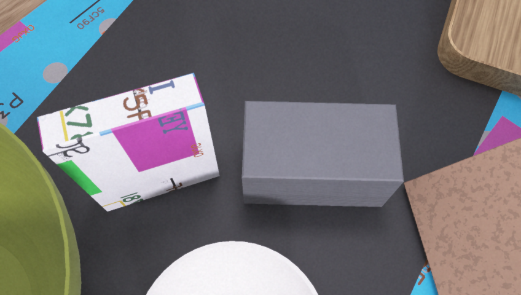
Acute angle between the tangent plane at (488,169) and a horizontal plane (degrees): 44
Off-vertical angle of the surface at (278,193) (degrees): 0
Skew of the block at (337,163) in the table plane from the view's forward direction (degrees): 90
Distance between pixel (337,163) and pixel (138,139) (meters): 0.094
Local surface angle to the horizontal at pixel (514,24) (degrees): 0
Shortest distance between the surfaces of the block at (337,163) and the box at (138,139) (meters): 0.015
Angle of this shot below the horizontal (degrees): 67
